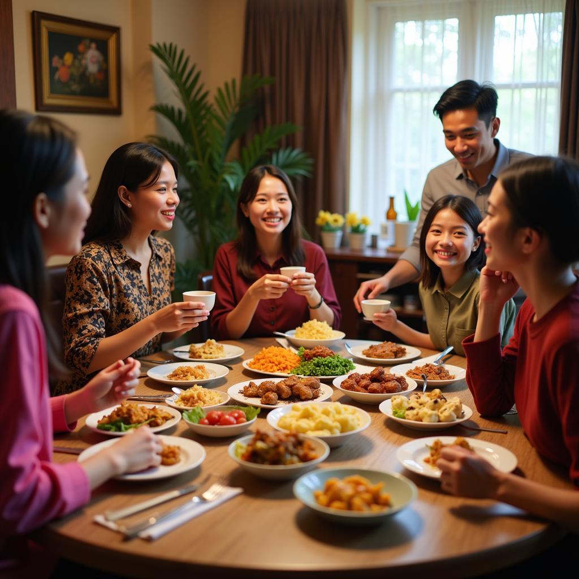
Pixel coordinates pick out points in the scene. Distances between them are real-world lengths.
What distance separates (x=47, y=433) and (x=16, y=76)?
352 centimetres

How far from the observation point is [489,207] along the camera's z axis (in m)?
1.61

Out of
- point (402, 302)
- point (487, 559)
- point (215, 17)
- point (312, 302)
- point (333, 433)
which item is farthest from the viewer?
point (215, 17)

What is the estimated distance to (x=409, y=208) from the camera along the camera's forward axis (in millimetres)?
4801

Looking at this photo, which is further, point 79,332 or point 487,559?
point 79,332

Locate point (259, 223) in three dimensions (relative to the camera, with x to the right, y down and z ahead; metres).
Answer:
(-0.14, -0.31, 3.07)

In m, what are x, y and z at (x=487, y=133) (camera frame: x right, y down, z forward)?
(0.97, -0.76, 3.24)

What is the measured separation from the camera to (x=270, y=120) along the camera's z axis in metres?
5.29

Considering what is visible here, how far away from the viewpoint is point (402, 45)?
5.06m

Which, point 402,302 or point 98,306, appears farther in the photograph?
point 402,302

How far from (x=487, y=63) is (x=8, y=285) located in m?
4.33

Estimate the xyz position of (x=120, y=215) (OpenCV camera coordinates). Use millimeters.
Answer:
(-631, -276, 2480)

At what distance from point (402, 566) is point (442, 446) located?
46cm

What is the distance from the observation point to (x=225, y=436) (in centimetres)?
169

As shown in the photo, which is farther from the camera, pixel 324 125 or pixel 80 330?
pixel 324 125

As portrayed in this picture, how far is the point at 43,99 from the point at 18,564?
147 inches

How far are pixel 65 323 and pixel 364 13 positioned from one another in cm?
379

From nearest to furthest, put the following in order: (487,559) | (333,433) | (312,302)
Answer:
1. (487,559)
2. (333,433)
3. (312,302)

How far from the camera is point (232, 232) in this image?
16.3 ft

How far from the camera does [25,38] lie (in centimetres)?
426

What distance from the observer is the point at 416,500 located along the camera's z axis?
1397 mm

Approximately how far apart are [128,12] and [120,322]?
3.41 m

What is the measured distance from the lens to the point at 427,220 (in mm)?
2678
